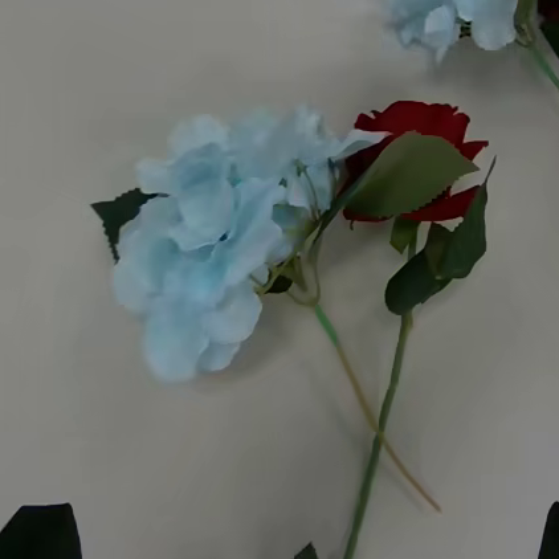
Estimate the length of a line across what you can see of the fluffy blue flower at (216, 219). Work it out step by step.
Actual size ≈ 9.7 cm
Opposite edges: (138, 167), (279, 261)
Size in pixels = √((279 - 138)² + (261 - 167)²) = 169 px
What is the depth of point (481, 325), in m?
0.383
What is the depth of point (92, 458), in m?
0.288
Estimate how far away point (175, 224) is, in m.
0.262
